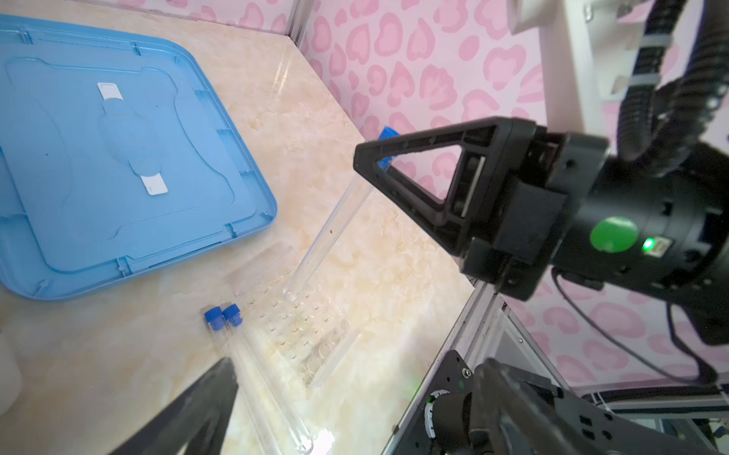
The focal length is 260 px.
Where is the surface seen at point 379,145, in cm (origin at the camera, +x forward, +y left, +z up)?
(14.9, -1.4, 4.4)

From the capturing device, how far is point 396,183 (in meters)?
0.15

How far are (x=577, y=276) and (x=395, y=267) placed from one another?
32.2 centimetres

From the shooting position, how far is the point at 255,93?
0.47 meters

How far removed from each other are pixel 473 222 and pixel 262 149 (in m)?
0.37

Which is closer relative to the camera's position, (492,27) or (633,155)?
(633,155)

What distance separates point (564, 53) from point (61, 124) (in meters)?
0.44

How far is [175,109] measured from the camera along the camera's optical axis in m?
0.36

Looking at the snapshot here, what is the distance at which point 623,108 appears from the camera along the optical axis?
106 millimetres

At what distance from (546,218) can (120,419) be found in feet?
1.05

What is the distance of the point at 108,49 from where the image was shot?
0.35m

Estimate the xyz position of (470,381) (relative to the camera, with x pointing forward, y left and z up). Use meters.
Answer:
(0.395, -0.179, -0.224)

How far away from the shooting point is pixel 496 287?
11.4 cm

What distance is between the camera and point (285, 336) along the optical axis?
0.979 feet

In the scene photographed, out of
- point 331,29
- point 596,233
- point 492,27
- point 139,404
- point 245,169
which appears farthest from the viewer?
point 331,29

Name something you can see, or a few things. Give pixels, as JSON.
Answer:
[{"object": "clear rack", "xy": [316, 330]}]

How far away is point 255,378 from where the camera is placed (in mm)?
265
